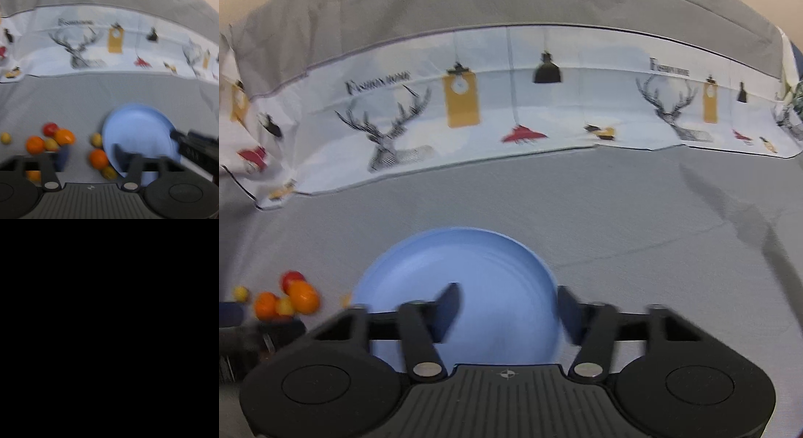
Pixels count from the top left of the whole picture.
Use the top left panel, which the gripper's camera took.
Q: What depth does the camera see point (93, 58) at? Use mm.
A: About 467 millimeters.
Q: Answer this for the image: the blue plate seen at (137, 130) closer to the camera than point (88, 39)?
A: Yes
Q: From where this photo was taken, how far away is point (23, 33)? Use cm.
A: I'd say 34.8 centimeters.
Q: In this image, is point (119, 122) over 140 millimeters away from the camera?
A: Yes
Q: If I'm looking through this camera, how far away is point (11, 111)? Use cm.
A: Its depth is about 26.8 centimeters.
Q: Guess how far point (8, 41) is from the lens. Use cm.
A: Estimated at 31.6 centimeters.
